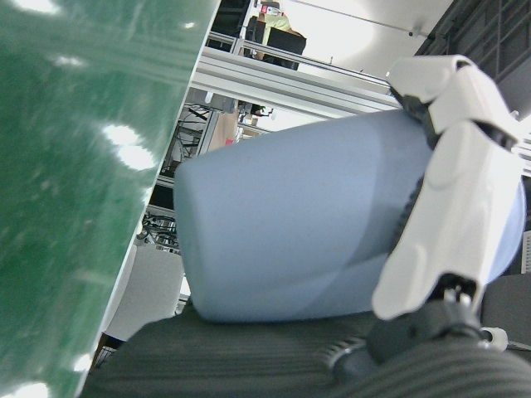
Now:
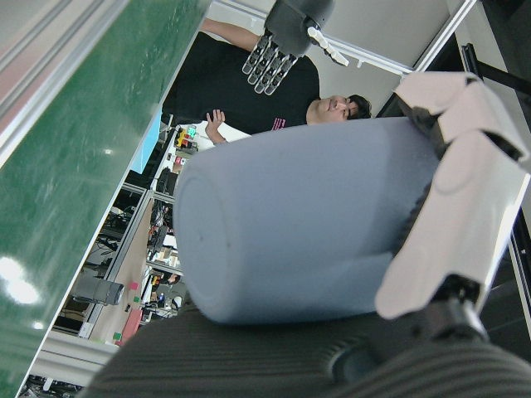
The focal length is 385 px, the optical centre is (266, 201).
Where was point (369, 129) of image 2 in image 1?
moved
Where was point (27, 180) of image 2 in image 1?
out of view
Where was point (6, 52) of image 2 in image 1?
out of view
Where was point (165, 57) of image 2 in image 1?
out of view
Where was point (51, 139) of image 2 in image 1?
out of view
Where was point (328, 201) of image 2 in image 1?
moved
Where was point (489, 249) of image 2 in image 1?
on the gripper
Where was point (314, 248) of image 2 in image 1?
moved
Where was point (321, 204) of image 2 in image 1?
moved
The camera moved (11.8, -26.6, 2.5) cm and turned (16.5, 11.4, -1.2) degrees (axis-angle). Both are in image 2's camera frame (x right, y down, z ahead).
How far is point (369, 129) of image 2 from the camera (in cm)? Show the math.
Same point in image 1: it moved, so can't triangulate
Depth by eye ≈ 11.0 cm
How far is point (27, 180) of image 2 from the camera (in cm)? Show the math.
Same point in image 1: out of view, so can't triangulate
Depth by eye ≈ 27.8 cm
